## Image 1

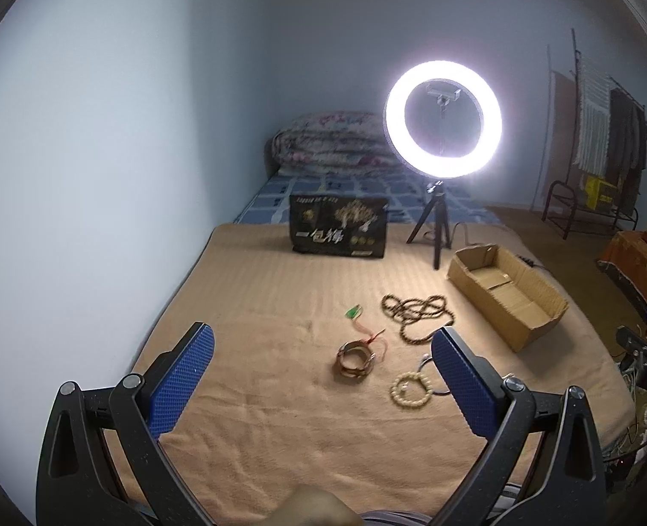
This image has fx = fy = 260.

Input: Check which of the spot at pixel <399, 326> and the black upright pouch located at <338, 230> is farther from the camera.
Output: The black upright pouch located at <338, 230>.
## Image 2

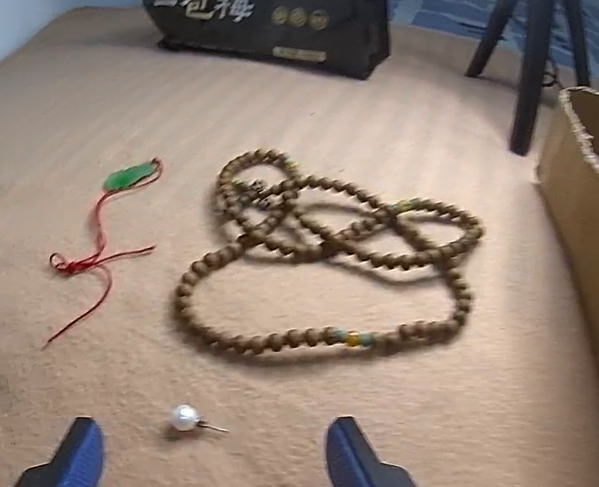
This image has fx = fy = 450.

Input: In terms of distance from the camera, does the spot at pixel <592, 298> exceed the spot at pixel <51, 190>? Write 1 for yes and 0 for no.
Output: 0
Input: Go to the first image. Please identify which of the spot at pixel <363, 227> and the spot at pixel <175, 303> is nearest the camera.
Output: The spot at pixel <175, 303>.
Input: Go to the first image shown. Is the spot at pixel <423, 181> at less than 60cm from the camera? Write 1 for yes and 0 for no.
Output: 0
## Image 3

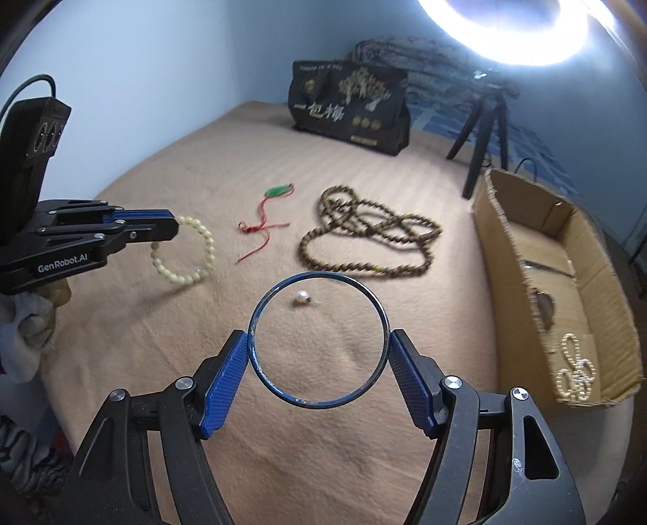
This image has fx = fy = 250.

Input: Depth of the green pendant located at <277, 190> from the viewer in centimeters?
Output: Around 29.1cm.
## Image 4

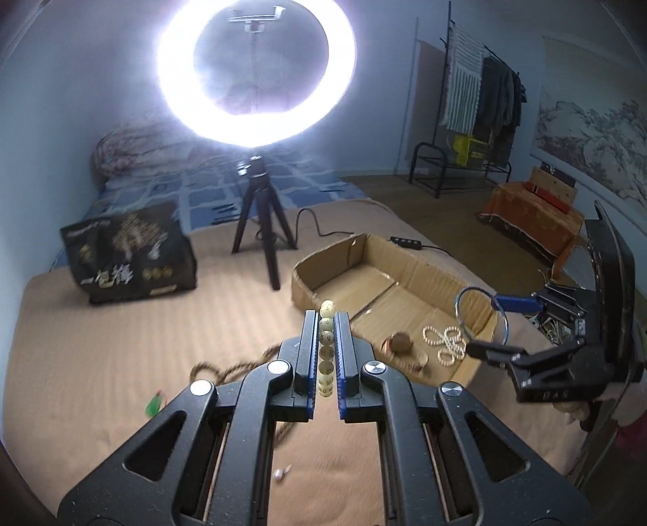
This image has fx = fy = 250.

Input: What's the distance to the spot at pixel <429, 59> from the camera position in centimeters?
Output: Around 157.3cm.
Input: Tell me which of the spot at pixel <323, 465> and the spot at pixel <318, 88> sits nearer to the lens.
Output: The spot at pixel <323, 465>.
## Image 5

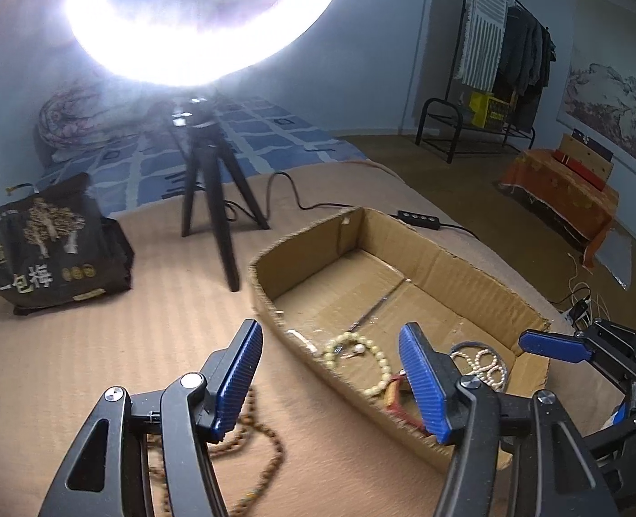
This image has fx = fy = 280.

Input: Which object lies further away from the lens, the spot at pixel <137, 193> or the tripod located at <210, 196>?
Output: The spot at pixel <137, 193>.
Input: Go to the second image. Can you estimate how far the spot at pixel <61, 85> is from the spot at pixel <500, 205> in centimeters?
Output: Around 38.5cm.
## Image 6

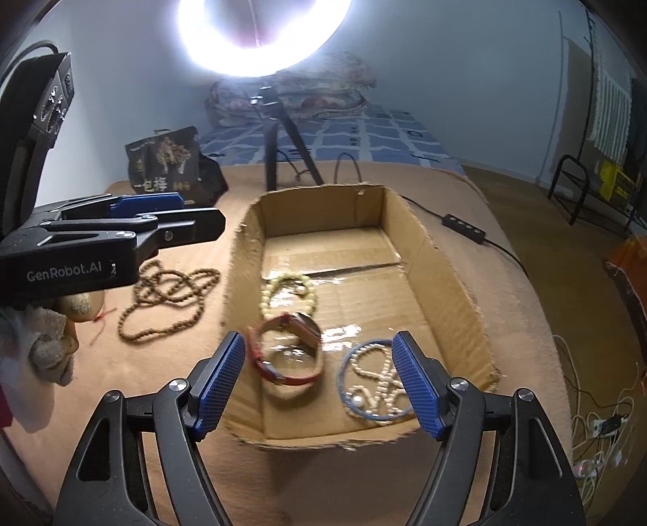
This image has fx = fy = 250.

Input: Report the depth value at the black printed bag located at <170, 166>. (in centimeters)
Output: Around 37.2cm.
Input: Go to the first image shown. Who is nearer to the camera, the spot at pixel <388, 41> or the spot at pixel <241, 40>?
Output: The spot at pixel <241, 40>.
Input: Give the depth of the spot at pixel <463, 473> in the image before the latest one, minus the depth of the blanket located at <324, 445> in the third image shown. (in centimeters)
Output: -8.3cm.
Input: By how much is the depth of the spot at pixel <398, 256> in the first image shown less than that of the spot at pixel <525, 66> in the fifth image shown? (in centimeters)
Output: 58.4cm.
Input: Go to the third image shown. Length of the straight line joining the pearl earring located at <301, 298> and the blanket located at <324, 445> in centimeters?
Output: Around 10.7cm.
